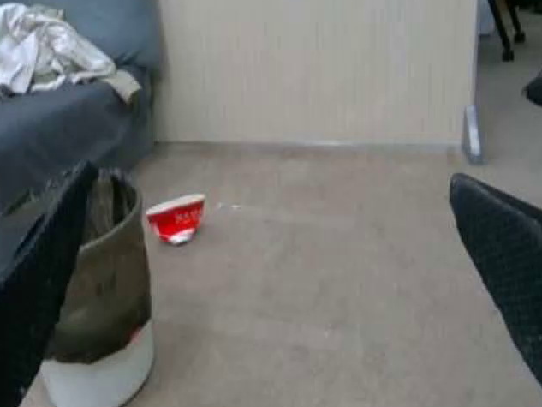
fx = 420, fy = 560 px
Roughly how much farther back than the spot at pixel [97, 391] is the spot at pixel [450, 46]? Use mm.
713 mm
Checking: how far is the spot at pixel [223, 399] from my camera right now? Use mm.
701 mm
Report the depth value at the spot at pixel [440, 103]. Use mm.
1440 mm
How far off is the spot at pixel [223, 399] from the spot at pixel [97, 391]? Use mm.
207 mm
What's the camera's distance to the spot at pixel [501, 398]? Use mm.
666 mm
